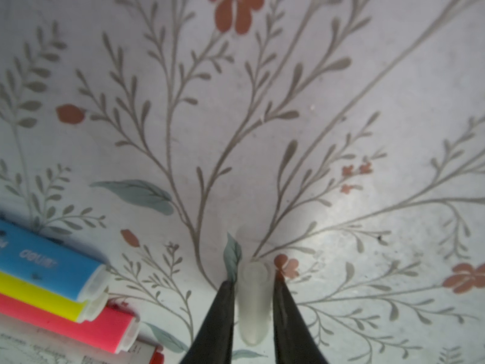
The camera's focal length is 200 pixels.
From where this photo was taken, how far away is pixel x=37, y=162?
8.2 cm.

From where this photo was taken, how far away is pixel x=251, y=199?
7.6 cm.

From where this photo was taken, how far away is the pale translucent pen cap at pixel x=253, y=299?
8.9 cm.

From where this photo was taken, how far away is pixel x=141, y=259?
9.9 cm.

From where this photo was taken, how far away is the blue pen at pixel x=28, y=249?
9.2 cm.

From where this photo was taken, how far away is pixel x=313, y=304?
9.7 cm.

